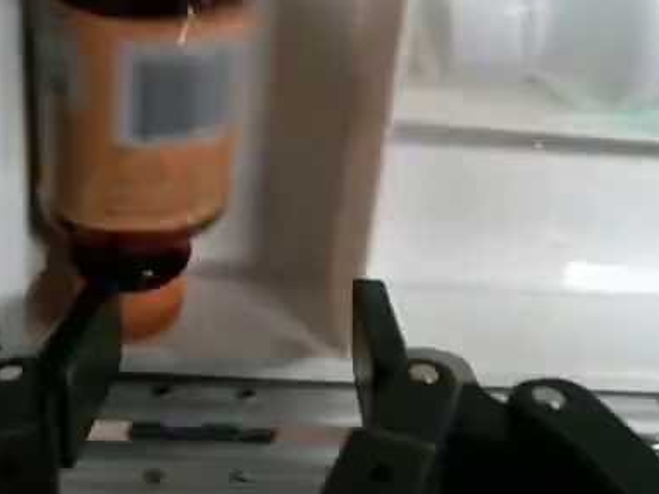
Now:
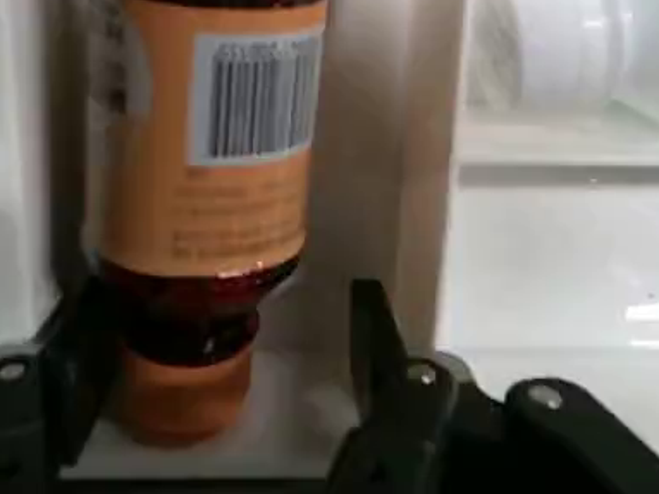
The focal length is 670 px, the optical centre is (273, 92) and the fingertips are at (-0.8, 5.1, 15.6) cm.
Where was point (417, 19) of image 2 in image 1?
out of view
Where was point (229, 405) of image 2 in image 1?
[167, 318]
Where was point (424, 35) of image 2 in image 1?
[372, 9]
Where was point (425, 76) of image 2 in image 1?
[371, 47]
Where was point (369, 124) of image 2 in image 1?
[322, 84]
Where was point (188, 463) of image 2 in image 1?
[135, 363]
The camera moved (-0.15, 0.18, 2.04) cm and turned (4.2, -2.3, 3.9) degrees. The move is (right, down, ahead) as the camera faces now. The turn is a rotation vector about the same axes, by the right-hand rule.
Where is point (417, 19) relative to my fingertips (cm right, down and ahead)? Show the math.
In image 1: out of view, so can't triangulate
Depth ≈ 14.5 cm
Right of the camera = (x − centre x) × depth / focal length = (417 − 273) × 14.5 / 670 = 3.1 cm
Down from the camera = (y − centre y) × depth / focal length = (19 − 92) × 14.5 / 670 = -1.6 cm
From the fingertips = (right, down, depth) − fingertips = (3.1, -1.6, 14.5) − (-0.8, 5.1, 15.6) = (3.9, -6.7, -1.1) cm
Between the fingers? no
